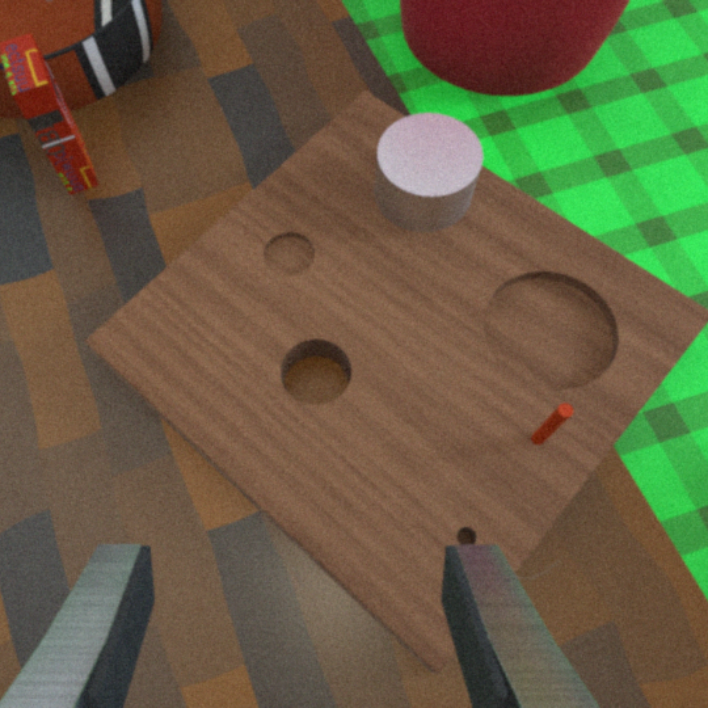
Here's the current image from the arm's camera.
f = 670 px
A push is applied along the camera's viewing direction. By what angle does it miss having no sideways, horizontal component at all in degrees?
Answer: 24
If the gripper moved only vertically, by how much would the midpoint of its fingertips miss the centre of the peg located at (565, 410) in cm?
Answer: 9
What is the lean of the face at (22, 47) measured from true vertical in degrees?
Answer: 90
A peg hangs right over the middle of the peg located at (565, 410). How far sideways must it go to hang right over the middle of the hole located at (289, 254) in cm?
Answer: 11
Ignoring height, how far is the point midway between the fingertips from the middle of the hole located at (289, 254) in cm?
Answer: 13
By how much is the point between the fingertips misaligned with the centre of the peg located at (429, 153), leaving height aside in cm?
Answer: 16
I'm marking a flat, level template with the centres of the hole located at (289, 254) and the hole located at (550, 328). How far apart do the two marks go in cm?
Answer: 10
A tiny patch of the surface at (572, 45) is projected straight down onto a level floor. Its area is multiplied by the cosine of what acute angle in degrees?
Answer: 84
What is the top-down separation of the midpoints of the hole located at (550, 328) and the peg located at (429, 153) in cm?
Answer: 7
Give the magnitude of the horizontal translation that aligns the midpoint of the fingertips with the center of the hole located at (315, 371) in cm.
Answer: 8
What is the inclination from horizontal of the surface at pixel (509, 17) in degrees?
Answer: 87
